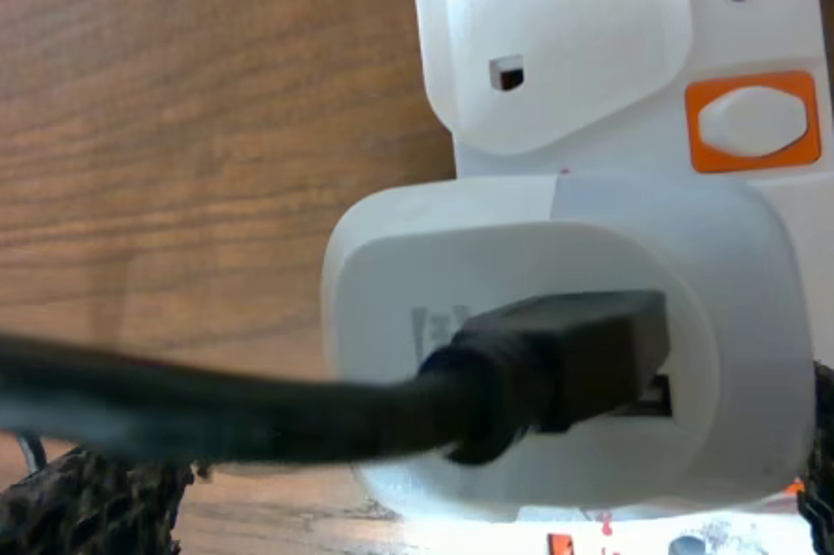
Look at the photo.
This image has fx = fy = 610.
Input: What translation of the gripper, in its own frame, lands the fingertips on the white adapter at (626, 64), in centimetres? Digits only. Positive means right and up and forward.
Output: [+2.8, +5.3, +3.2]
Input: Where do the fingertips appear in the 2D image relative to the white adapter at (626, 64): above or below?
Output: below
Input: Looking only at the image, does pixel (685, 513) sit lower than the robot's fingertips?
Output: yep
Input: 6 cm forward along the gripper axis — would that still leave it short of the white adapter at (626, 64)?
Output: nope
